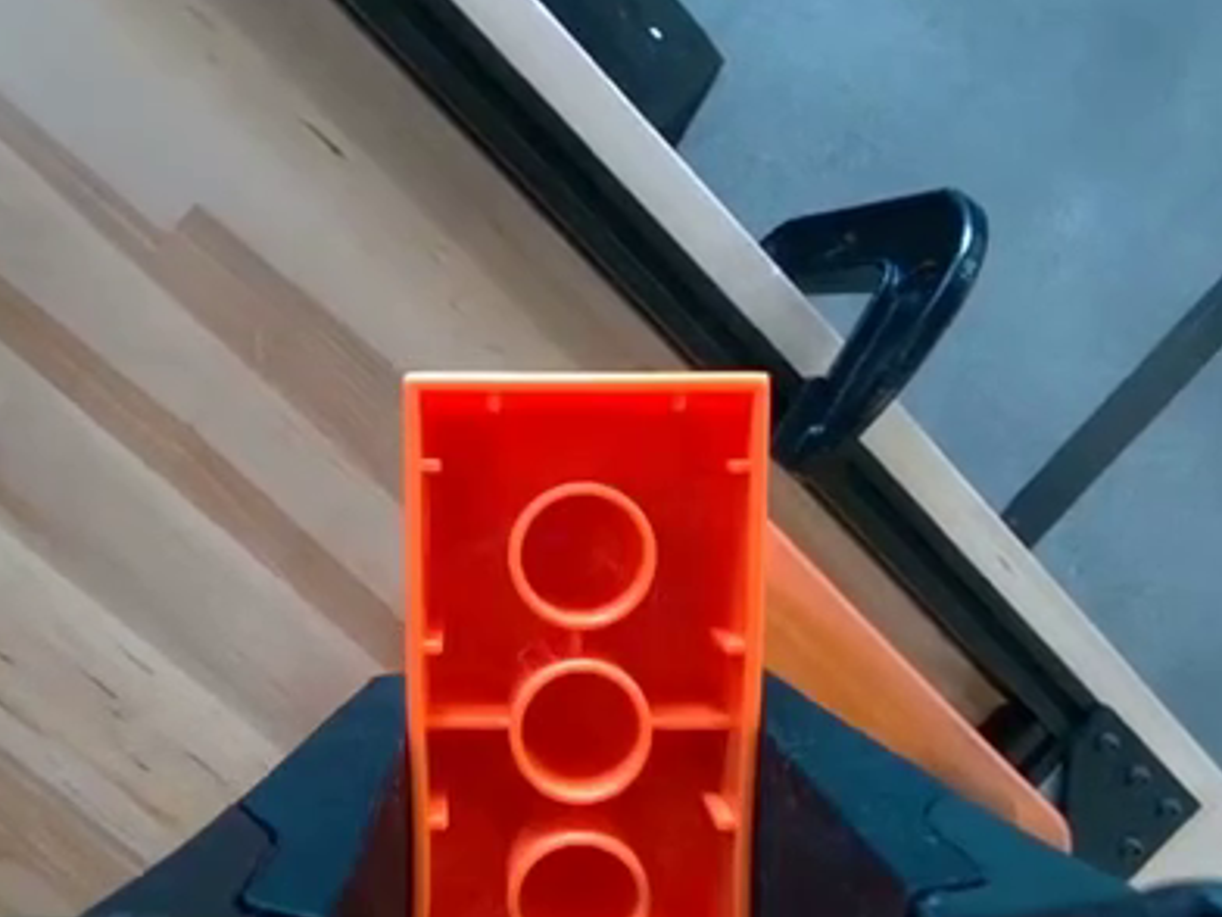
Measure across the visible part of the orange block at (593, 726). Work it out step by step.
Real span ≈ 3.1 cm
Edges: (409, 726), (755, 726)
Apparent span = 755 - 409 = 346 px
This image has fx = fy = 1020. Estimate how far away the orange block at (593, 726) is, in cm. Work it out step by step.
Depth = focal length * real span / apparent span = 1020 * 3.1 / 346 = 9.1 cm
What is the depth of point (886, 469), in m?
0.334
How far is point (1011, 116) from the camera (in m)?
1.250
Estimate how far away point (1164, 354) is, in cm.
133.6
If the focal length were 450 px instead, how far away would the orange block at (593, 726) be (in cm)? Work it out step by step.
Depth = focal length * real span / apparent span = 450 * 3.1 / 346 = 4.0 cm
